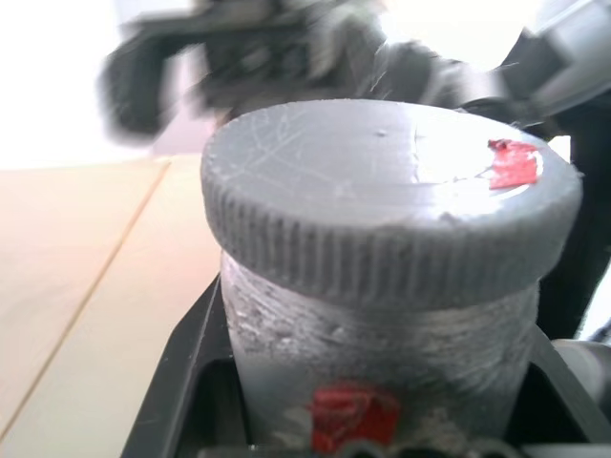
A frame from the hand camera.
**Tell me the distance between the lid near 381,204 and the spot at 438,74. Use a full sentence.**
Measured point to point, the lid near 381,204 and the spot at 438,74 are 0.245 m apart.

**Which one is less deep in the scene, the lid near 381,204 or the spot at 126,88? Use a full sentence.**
Depth-wise, of the lid near 381,204 and the spot at 126,88, the nearer is the lid near 381,204.

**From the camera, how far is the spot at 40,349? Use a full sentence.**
In this image, the depth of the spot at 40,349 is roughly 0.313 m.

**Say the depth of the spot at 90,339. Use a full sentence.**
The depth of the spot at 90,339 is 0.321 m.

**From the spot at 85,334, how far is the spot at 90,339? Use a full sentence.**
The segment joining the spot at 85,334 and the spot at 90,339 has a length of 0.009 m.

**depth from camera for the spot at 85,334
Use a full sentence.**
The distance between the camera and the spot at 85,334 comes out to 0.326 m.

